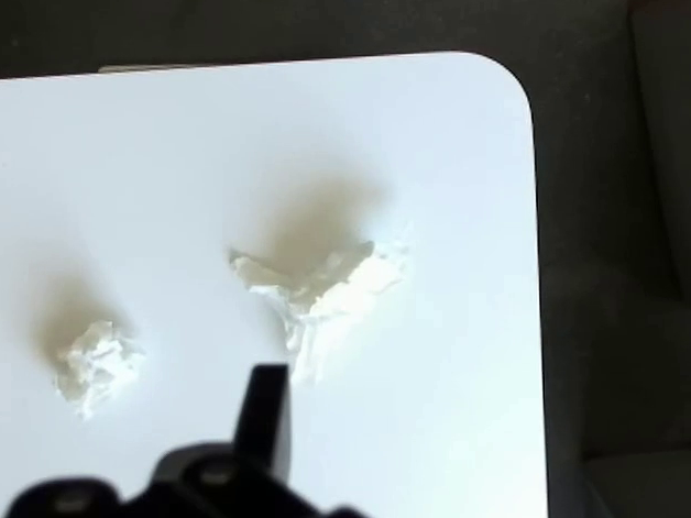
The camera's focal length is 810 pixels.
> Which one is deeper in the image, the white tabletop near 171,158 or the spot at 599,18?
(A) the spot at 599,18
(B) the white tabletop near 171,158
A
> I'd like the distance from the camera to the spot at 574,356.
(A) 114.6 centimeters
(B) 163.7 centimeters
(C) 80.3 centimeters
A
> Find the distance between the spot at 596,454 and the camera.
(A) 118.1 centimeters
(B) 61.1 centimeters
A
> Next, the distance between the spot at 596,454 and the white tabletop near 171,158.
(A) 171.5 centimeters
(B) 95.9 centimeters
B
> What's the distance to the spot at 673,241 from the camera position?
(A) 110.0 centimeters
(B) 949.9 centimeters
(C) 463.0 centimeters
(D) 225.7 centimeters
A
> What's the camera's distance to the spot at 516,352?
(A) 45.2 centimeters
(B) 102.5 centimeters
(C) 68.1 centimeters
A
